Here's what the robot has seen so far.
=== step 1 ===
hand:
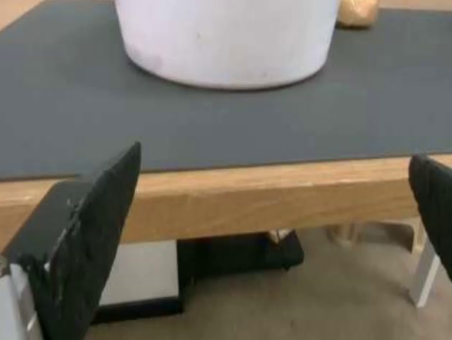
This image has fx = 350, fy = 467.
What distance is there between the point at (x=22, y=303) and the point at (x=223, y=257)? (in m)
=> 1.179
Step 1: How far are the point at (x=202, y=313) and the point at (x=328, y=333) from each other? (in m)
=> 0.404
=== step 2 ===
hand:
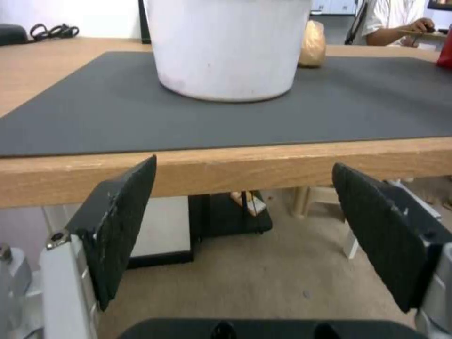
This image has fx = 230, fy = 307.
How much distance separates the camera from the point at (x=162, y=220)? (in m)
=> 1.016
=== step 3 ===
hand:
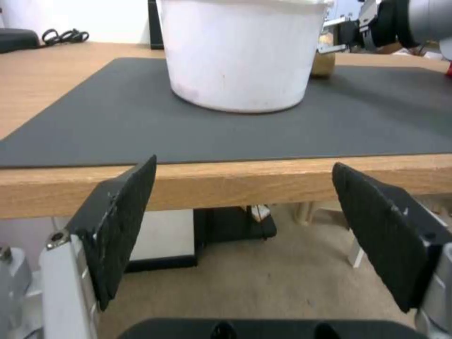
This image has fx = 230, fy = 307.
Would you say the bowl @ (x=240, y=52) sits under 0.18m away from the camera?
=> no
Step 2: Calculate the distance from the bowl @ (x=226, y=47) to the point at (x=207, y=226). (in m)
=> 1.024
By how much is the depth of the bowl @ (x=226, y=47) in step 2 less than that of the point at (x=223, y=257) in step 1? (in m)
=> 0.990
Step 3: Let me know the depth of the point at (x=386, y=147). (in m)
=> 0.247
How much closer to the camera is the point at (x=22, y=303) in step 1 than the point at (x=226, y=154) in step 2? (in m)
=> 0.122
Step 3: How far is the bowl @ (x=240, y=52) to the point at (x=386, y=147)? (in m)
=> 0.176
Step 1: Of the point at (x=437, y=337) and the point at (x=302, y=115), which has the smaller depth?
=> point at (x=302, y=115)
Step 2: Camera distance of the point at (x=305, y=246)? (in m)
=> 1.234
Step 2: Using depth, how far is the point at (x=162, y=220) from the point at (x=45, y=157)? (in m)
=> 0.868
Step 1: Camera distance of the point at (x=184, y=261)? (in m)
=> 1.185
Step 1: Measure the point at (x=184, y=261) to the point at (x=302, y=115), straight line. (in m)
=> 0.976
